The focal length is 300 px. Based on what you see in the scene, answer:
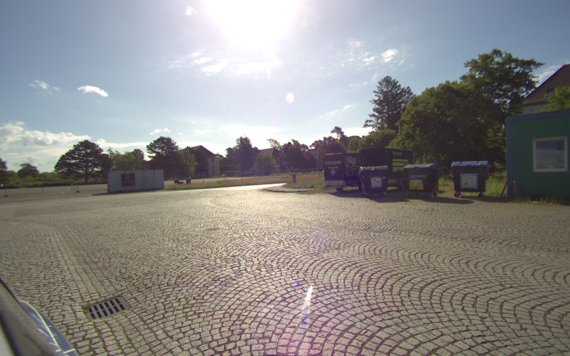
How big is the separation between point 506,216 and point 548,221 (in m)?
0.84

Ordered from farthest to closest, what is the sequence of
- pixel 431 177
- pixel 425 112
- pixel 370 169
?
pixel 425 112, pixel 370 169, pixel 431 177

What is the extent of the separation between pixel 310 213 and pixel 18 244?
772 centimetres

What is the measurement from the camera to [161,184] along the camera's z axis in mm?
38327

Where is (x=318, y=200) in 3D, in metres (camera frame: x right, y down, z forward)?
(1.70, 1.01, 13.38)

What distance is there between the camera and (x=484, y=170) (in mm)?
11728

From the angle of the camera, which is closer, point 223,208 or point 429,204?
point 429,204

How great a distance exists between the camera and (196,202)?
1551 centimetres

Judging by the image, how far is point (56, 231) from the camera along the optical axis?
888 centimetres

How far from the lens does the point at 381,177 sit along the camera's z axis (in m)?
13.8

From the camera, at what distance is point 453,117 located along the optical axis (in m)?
28.5

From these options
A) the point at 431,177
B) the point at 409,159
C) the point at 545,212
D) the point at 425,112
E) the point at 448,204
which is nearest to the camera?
the point at 545,212

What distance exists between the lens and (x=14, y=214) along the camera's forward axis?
14.2 metres

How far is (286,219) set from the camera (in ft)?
28.9

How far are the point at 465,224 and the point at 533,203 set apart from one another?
403 centimetres

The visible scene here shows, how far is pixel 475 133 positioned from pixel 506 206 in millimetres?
26669

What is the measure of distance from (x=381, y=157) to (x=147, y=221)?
11844mm

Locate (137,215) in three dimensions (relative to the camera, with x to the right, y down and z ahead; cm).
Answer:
(-545, 143, 1130)

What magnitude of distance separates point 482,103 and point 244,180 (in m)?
31.5

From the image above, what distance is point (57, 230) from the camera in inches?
359

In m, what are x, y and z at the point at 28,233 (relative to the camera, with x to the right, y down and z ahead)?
(-7.33, 1.60, 8.63)

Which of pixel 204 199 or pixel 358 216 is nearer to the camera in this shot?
pixel 358 216

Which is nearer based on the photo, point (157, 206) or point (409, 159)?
point (157, 206)
